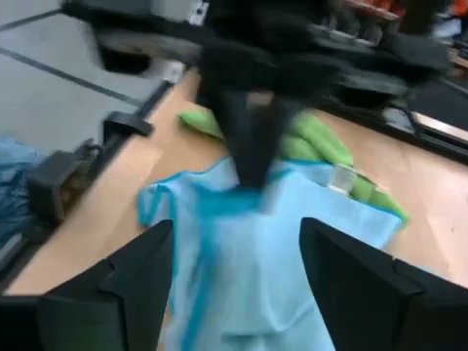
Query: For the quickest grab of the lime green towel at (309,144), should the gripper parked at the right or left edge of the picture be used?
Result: right
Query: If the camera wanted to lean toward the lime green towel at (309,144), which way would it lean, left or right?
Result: right
